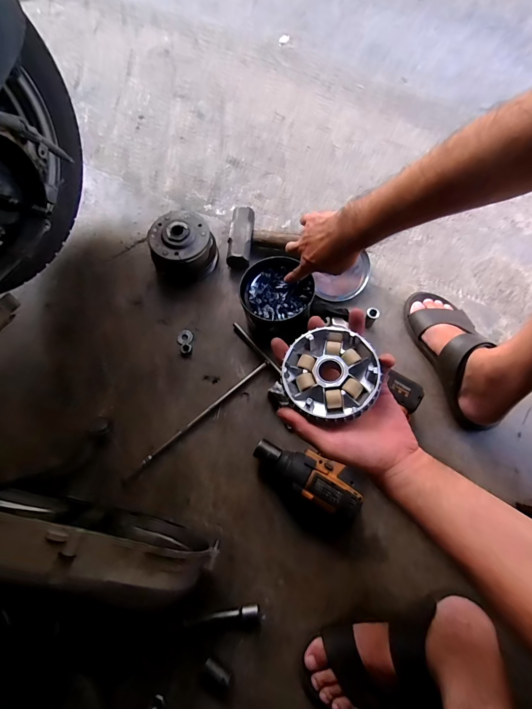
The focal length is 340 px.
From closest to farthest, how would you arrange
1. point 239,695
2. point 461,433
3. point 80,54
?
point 239,695
point 461,433
point 80,54

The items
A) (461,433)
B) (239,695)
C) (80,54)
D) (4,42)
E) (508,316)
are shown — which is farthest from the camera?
(80,54)

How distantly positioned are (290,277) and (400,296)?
25.7 cm

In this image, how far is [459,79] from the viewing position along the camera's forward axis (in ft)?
4.311

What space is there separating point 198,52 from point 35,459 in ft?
4.441

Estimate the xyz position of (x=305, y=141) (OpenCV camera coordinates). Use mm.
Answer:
(108, -575, 903)

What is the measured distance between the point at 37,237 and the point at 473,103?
1.580 metres

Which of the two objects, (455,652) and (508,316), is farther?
(508,316)

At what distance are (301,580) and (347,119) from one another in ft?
3.780

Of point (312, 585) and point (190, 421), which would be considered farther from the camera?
point (190, 421)

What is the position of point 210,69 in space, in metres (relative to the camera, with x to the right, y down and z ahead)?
(-0.177, -0.915, 1.078)

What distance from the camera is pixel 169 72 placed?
1.027m

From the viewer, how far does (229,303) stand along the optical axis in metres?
0.647

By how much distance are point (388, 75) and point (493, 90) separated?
0.427 metres

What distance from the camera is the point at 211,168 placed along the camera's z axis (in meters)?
0.829

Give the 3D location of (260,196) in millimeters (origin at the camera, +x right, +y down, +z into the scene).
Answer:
(-12, -372, 790)

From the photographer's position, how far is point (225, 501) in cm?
53.0

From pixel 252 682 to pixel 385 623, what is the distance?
7.95 inches

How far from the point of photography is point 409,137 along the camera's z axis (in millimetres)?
996

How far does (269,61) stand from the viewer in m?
1.193

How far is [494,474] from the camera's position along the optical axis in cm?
53.4

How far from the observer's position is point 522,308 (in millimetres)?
694

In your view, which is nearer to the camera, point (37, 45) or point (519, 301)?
point (37, 45)
